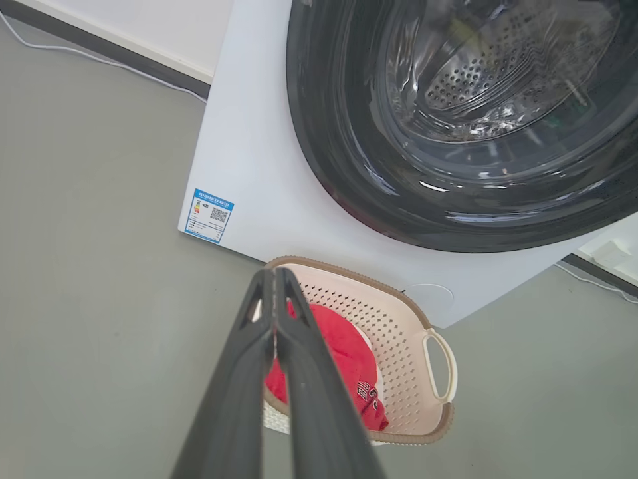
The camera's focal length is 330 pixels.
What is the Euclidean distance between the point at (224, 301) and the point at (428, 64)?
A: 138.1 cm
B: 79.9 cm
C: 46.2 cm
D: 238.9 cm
C: 46.2 cm
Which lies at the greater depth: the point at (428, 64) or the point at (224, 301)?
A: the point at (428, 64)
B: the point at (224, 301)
B: the point at (224, 301)
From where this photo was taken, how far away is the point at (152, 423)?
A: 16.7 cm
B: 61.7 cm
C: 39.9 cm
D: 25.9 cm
C: 39.9 cm
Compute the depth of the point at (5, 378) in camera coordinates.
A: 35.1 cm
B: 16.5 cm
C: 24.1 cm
A: 35.1 cm
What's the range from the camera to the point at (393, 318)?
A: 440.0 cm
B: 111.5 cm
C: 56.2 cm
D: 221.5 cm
C: 56.2 cm
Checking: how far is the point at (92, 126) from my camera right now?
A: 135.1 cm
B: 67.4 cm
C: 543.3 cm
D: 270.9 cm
B: 67.4 cm
